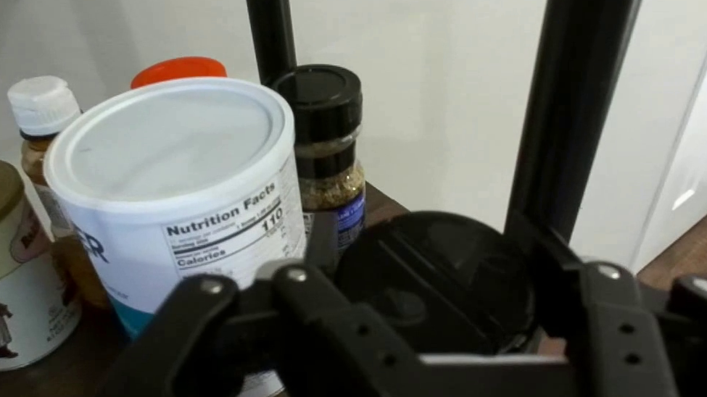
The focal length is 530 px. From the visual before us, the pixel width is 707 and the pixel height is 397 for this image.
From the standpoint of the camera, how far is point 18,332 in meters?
0.28

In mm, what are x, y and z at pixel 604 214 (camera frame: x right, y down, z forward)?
(656, 42, 1426)

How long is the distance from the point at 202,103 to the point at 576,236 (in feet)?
4.30

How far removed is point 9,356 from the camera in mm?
289

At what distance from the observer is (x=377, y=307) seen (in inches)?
5.52

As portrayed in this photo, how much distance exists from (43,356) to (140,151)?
167 millimetres

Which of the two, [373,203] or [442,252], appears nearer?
[442,252]

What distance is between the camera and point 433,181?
85.8 centimetres

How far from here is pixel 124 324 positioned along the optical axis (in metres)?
0.24

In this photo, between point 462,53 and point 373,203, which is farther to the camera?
point 462,53

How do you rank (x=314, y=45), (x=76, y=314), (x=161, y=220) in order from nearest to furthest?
1. (x=161, y=220)
2. (x=76, y=314)
3. (x=314, y=45)

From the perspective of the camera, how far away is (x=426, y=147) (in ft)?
2.63

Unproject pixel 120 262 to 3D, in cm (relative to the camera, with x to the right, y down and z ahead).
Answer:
(-9.1, 2.5, 20.5)

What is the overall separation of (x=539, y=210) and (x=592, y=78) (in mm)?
63

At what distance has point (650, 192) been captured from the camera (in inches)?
61.89

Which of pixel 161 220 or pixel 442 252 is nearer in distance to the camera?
pixel 442 252

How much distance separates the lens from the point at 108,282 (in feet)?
0.73

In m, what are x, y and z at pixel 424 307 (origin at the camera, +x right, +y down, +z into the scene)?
(0.018, 0.029, 0.140)

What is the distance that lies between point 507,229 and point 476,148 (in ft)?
2.17

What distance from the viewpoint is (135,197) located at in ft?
0.62

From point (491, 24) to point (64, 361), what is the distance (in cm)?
67.5

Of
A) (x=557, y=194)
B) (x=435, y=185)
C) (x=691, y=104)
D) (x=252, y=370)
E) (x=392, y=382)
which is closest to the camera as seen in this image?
(x=392, y=382)

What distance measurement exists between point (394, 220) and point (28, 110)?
0.651ft
